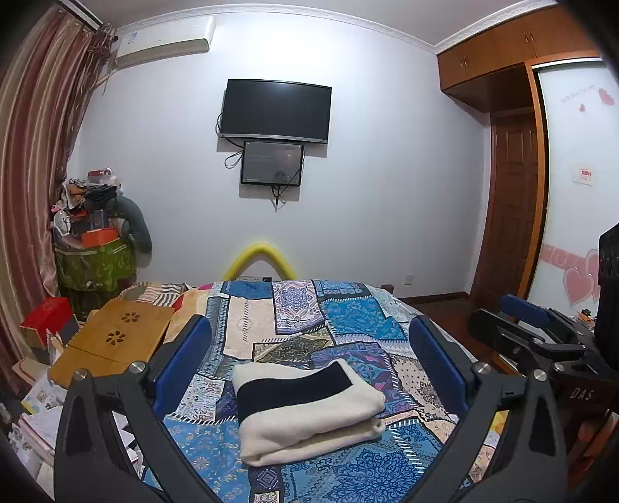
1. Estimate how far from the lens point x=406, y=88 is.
1.57 m.
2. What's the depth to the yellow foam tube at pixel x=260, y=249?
1.67 m.
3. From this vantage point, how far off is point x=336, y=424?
0.26 m.
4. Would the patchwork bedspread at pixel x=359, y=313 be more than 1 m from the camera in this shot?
Nope.
